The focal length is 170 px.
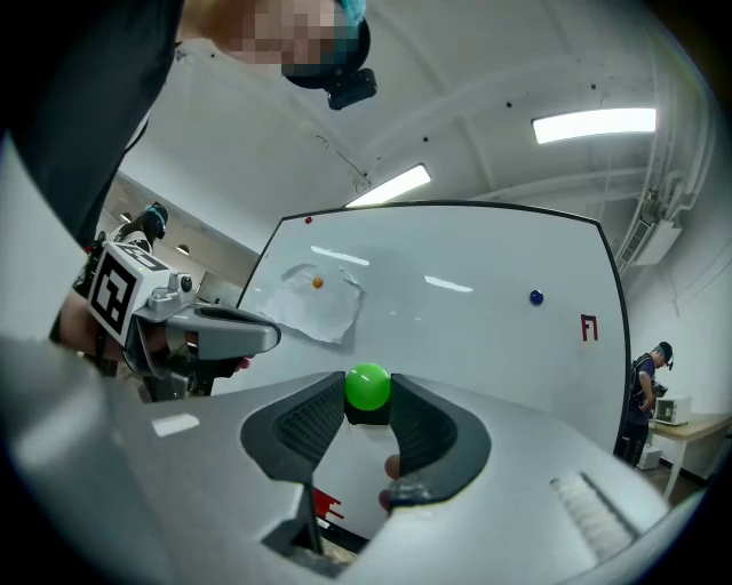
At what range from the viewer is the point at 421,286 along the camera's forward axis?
37.2cm

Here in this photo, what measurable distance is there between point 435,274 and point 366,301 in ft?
0.553

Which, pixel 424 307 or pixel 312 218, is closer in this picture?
pixel 424 307

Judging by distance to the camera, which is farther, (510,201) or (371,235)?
(510,201)

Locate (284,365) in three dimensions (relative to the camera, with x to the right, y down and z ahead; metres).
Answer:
(-0.216, 0.198, 0.402)

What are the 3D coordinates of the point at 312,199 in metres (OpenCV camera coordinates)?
(-0.876, -1.452, 2.530)

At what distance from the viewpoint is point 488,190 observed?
199.3cm

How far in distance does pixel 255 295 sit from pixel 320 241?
1.028 ft

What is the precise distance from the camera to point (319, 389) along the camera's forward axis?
0.259 ft

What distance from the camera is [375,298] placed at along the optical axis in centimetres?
39.7

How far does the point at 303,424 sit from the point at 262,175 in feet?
9.972

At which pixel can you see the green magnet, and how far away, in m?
(367,386), 0.105 m

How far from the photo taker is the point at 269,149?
1819mm

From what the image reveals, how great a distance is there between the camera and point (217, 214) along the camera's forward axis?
6.657ft

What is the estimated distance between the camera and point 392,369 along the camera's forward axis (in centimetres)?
31.7

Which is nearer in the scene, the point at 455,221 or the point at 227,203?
the point at 455,221

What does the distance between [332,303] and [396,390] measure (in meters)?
0.353

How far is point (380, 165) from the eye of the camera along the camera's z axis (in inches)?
86.20
